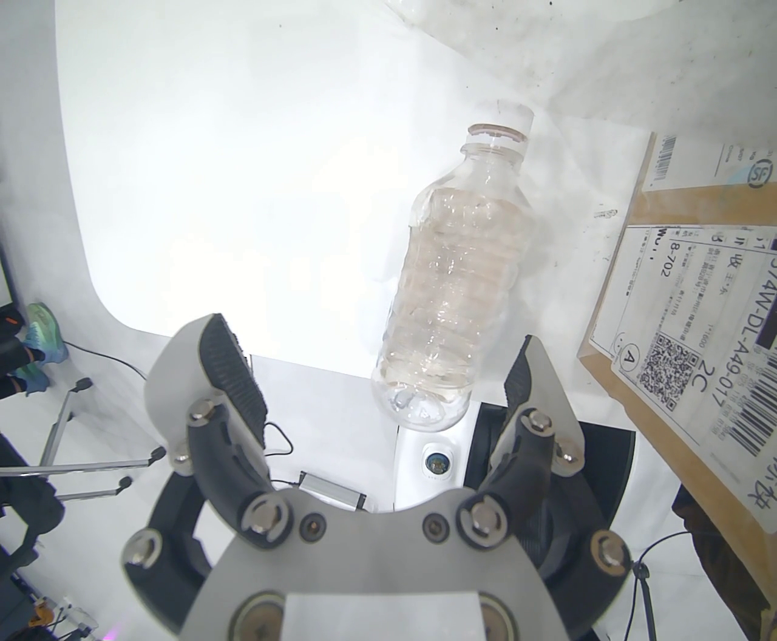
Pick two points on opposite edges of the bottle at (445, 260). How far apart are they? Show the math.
Physical size ≈ 6.1 cm
Opposite edges: (407, 250), (514, 280)
Apparent size = √((514 - 407)² + (280 - 250)²) = 111 px
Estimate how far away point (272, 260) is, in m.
0.229
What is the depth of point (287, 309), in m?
0.242
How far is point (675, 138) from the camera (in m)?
0.134
